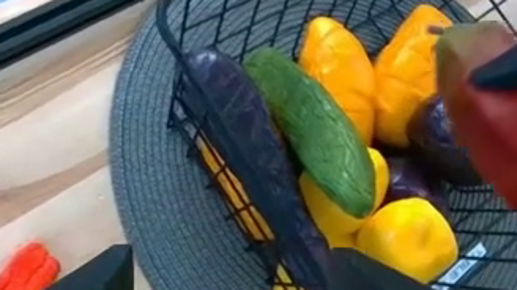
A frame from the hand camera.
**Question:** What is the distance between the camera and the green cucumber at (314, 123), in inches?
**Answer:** ~11.2 in

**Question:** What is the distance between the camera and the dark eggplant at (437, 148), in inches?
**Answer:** ~12.6 in

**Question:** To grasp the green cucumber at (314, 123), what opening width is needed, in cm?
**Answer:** ~3.3 cm

